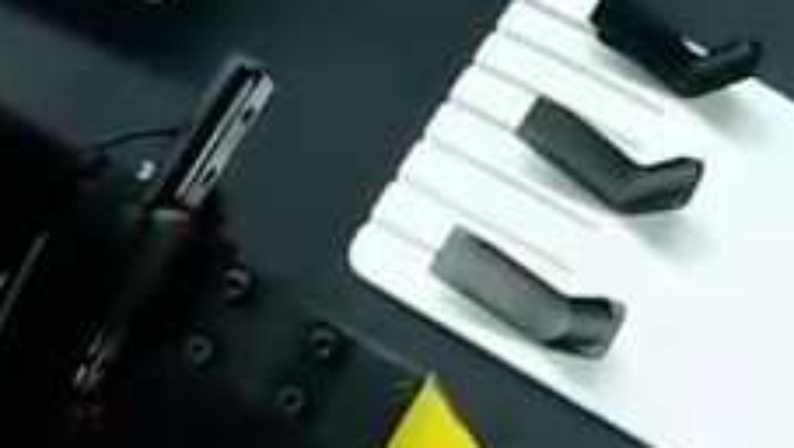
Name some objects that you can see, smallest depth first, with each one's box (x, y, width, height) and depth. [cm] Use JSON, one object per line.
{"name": "black handle", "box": [430, 228, 196, 129], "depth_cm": 25.3}
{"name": "black handle", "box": [518, 98, 185, 119], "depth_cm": 25.9}

